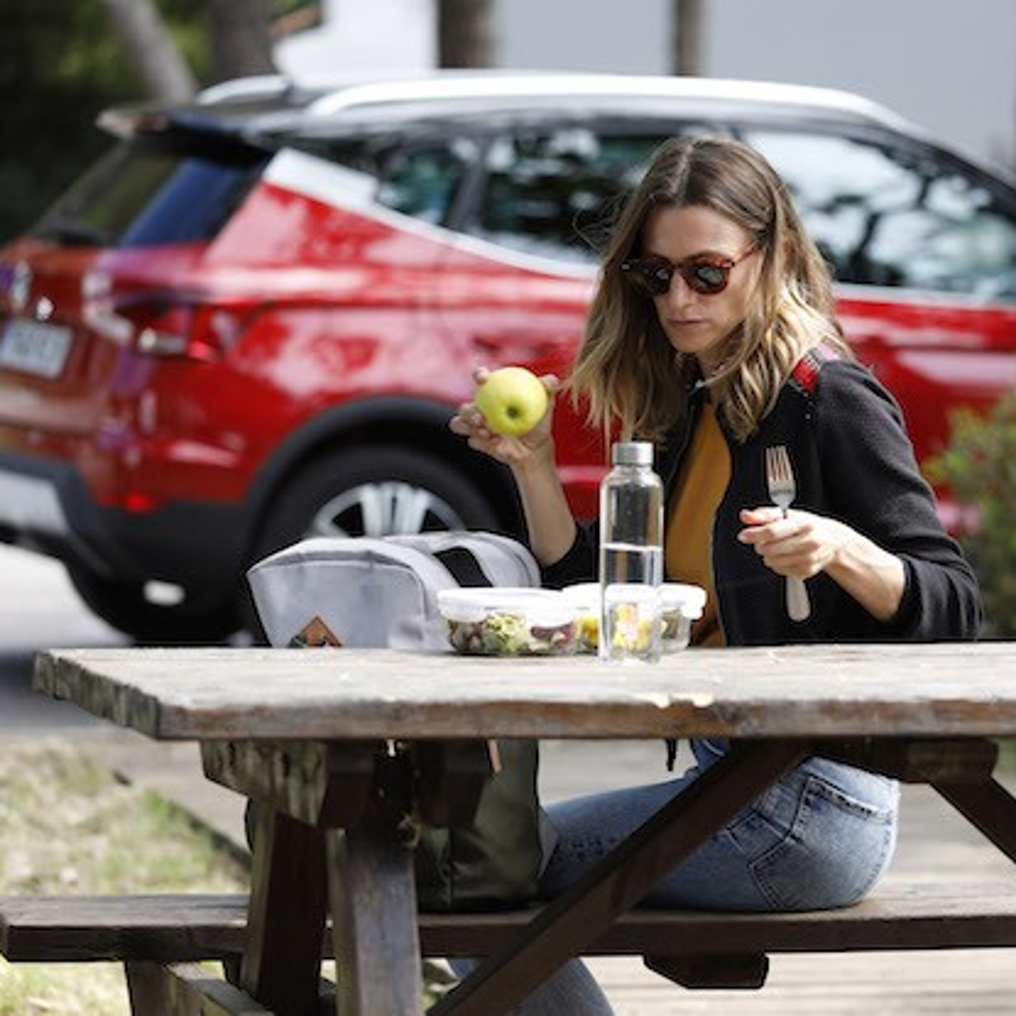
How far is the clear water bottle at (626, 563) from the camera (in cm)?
794.1
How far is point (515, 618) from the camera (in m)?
7.816
